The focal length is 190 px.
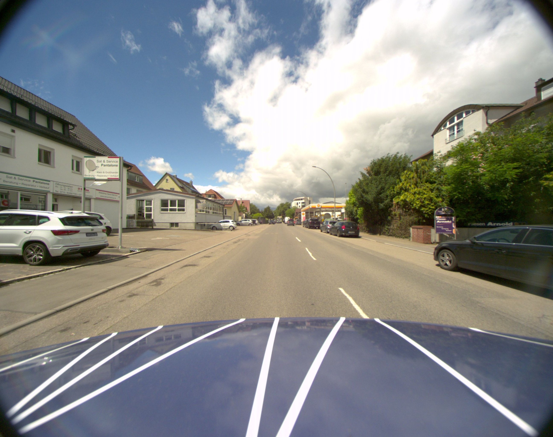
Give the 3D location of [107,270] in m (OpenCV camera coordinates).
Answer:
(-5.45, 1.59, 6.21)

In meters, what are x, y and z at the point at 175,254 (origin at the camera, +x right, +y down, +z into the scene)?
(-4.93, 1.60, 9.35)

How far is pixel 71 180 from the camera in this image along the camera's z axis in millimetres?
14975

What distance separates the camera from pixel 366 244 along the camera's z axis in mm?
13118

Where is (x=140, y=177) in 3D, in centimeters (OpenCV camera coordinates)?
(-2350, -740, 3332)

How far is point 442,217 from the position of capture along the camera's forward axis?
14.7m

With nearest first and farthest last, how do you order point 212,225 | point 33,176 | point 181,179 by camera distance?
point 33,176
point 212,225
point 181,179

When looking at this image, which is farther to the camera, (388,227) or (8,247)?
(388,227)

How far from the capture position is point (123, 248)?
9.82 m

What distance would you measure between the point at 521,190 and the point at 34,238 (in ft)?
71.9

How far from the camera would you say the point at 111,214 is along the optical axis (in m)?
18.8

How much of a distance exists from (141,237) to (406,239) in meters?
18.8

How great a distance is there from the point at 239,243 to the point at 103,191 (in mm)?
14661

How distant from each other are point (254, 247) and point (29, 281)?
8464 millimetres

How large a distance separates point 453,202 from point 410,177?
310 centimetres

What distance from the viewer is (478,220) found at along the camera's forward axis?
11.9m

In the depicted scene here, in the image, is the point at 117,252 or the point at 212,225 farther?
the point at 212,225

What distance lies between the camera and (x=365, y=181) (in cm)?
1962

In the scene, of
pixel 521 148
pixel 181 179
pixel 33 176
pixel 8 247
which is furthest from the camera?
pixel 181 179

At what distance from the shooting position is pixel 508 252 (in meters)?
4.18

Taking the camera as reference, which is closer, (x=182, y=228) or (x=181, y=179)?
(x=182, y=228)

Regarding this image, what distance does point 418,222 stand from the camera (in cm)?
1294

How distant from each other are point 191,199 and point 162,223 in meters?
5.00
